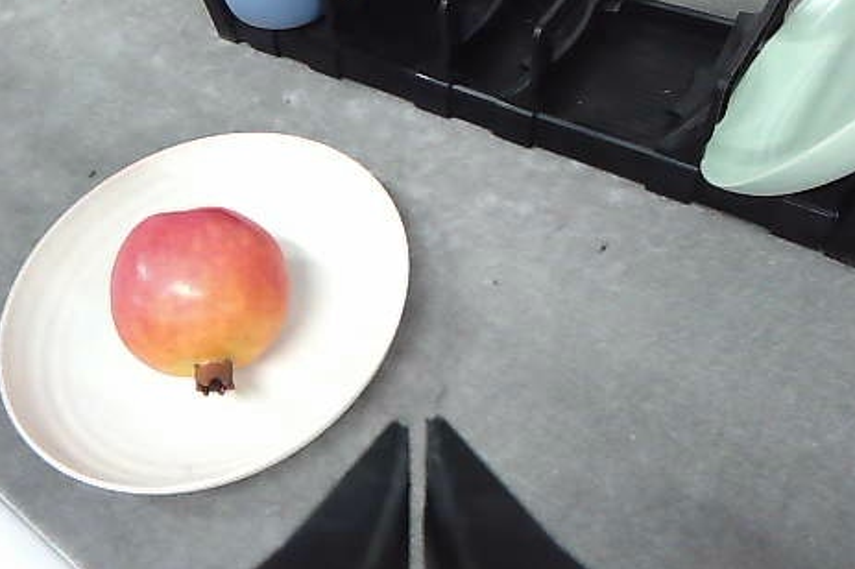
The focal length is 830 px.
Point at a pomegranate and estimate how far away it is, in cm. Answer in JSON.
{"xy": [200, 290], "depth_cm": 34.2}
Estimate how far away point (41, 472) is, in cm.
38.7
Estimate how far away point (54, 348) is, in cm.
40.7
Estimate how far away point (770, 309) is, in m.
0.38
